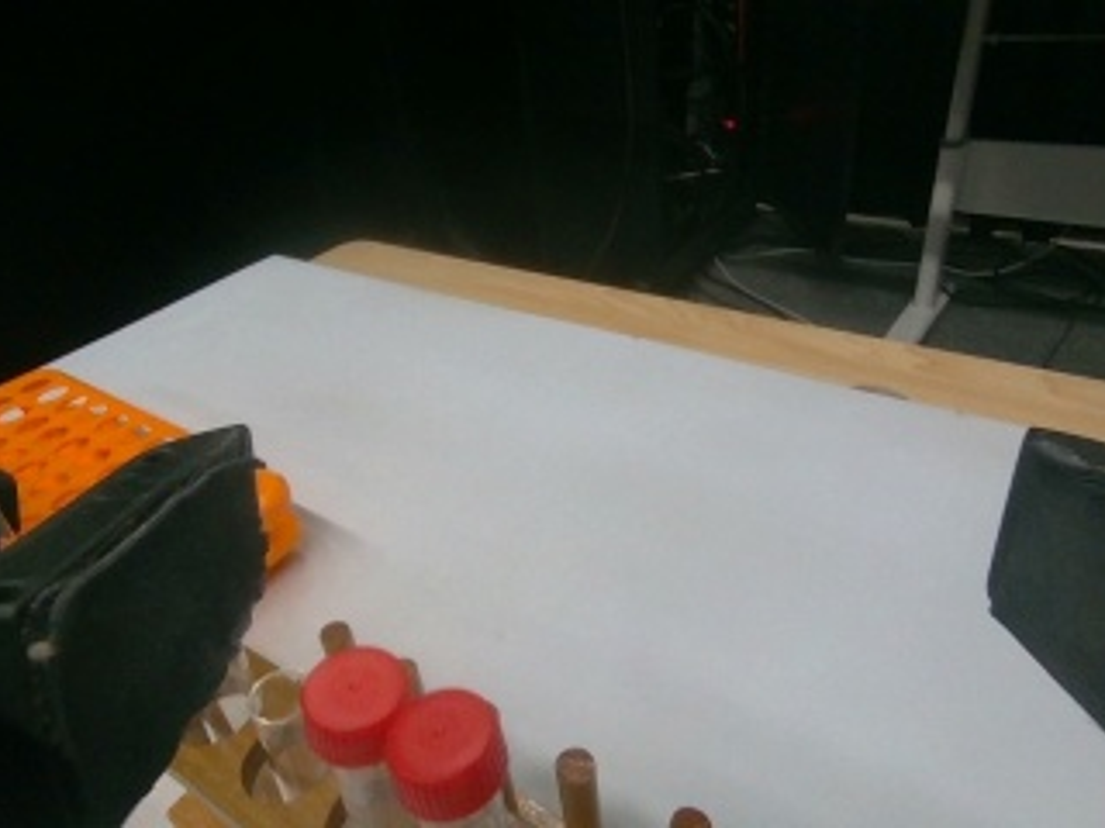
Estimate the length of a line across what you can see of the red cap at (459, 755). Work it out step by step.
Actual size ~ 2.0 cm
Edges: (388, 755), (505, 755)
Apparent size = 505 - 388 = 117 px
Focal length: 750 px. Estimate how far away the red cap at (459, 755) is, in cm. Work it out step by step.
Depth = focal length * actual size / apparent size = 750 * 2.0 / 117 = 12.8 cm
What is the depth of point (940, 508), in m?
0.345
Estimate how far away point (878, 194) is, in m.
2.050
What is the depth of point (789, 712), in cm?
27.0
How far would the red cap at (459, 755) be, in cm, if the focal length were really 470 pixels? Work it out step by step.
Depth = focal length * actual size / apparent size = 470 * 2.0 / 117 = 8.0 cm
